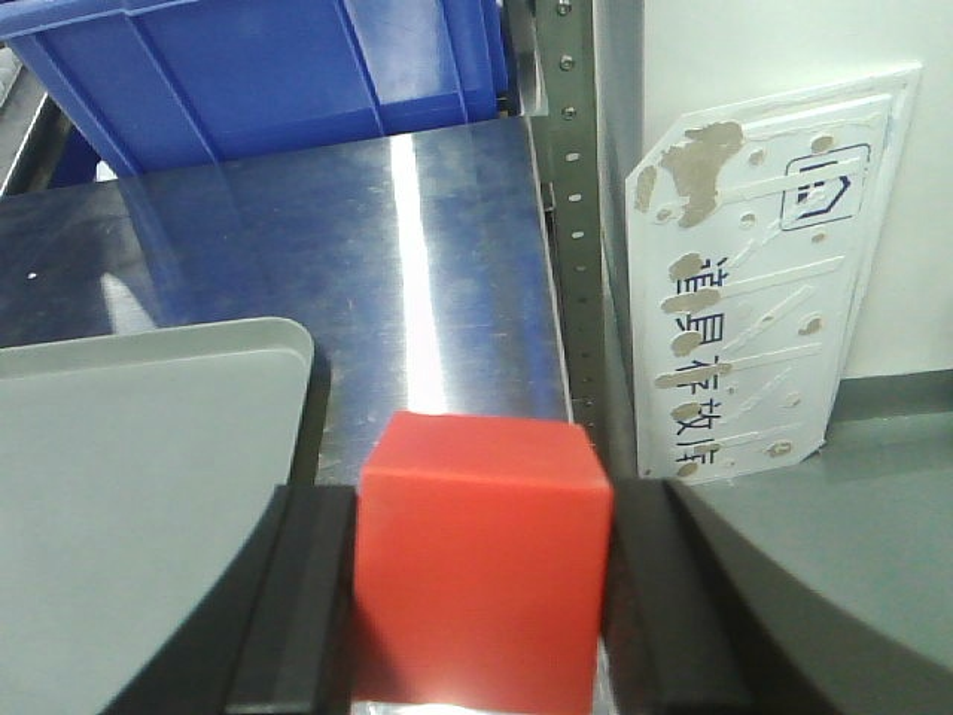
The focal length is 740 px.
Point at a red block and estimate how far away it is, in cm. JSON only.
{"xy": [484, 513], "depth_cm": 9.5}
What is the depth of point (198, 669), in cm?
7.3
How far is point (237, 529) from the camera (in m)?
0.333
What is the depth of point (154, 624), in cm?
31.0
